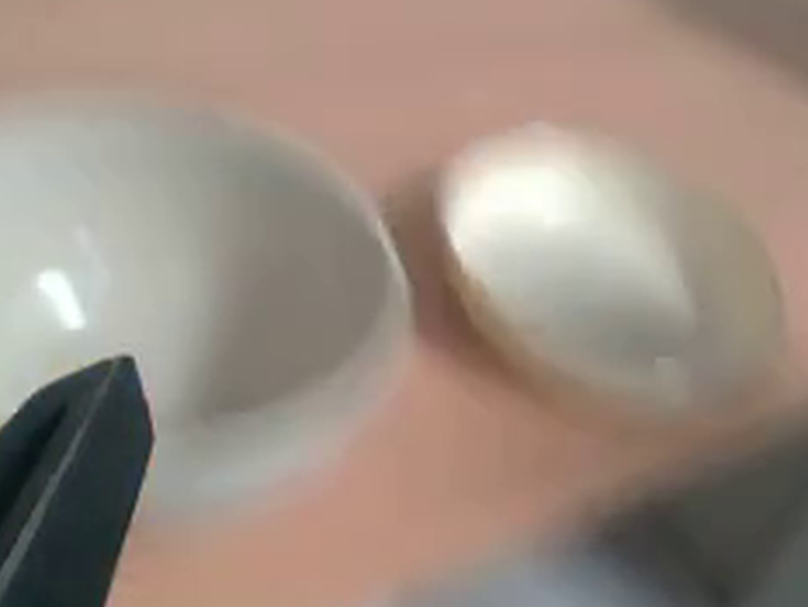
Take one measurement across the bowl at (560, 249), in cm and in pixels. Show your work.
Actual size ≈ 15.0 cm
Opposite edges: (441, 190), (779, 359)
Apparent size = √((779 − 441)² + (359 − 190)²) = 378 px
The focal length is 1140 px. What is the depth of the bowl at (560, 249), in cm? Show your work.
Distance from the camera = focal length × actual size ÷ apparent size = 1140 × 15.0 ÷ 378 = 45.2 cm
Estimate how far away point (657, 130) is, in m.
0.55
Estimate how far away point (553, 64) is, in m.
0.56
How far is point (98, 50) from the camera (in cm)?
46.6
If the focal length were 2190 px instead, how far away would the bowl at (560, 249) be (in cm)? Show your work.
Distance from the camera = focal length × actual size ÷ apparent size = 2190 × 15.0 ÷ 378 = 86.9 cm
